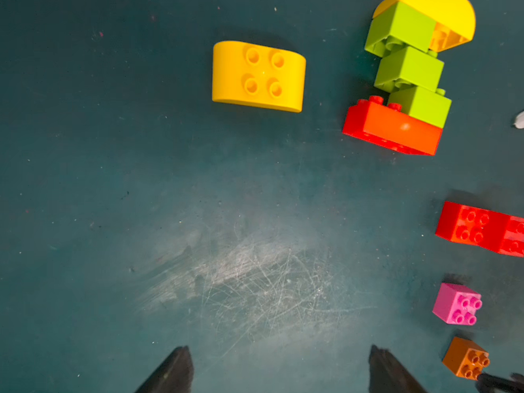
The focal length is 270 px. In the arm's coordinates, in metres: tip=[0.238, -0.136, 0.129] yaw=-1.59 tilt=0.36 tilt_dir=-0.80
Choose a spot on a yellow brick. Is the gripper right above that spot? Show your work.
Yellow brick: pixel (259, 75)
Where the gripper would land: (243, 248)
Error right in the image ≈ 0.011 m
Error up in the image ≈ 0.114 m
Image right, in the arm's axes = (cos(yaw), sin(yaw)) = (cos(-1.59), sin(-1.59)) = (-0.019, -1.000)
Image up, in the arm's axes = (-sin(yaw), cos(yaw)) = (1.000, -0.019)
Move = error right × image right + error up × image up = 0.011 × (-0.019, -1.000) + 0.114 × (1.000, -0.019) = (0.114, -0.013) m
Target = tip + move = (0.238, -0.136) + (0.114, -0.013) = (0.352, -0.149) m
Length of the move = √(0.114² + (-0.013)²) = 0.115 m
Lined up (within 0.02 m)? 0.115 ≥ 0.02, so no
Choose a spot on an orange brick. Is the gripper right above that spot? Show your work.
Orange brick: pixel (467, 358)
Where the gripper would land: (243, 248)
Error right in the image ≈ 0.228 m
Error up in the image ≈ -0.130 m
Image right, in the arm's axes = (cos(yaw), sin(yaw)) = (cos(-1.59), sin(-1.59)) = (-0.019, -1.000)
Image up, in the arm's axes = (-sin(yaw), cos(yaw)) = (1.000, -0.019)
Move = error right × image right + error up × image up = 0.228 × (-0.019, -1.000) + (-0.130) × (1.000, -0.019) = (-0.134, -0.226) m
Target = tip + move = (0.238, -0.136) + (-0.134, -0.226) = (0.104, -0.362) m
Length of the move = √((-0.134)² + (-0.226)²) = 0.263 m
Lined up (within 0.02 m)? 0.263 ≥ 0.02, so no
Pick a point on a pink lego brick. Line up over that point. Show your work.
Pink lego brick: pixel (459, 302)
Where the gripper would land: (243, 248)
Error right in the image ≈ 0.202 m
Error up in the image ≈ -0.063 m
Image right, in the arm's axes = (cos(yaw), sin(yaw)) = (cos(-1.59), sin(-1.59)) = (-0.019, -1.000)
Image up, in the arm's axes = (-sin(yaw), cos(yaw)) = (1.000, -0.019)
Move = error right × image right + error up × image up = 0.202 × (-0.019, -1.000) + (-0.063) × (1.000, -0.019) = (-0.067, -0.201) m
Target = tip + move = (0.238, -0.136) + (-0.067, -0.201) = (0.171, -0.337) m
Length of the move = √((-0.067)² + (-0.201)²) = 0.212 m
Lined up already (within 0.02 m)? 0.212 ≥ 0.02, so no
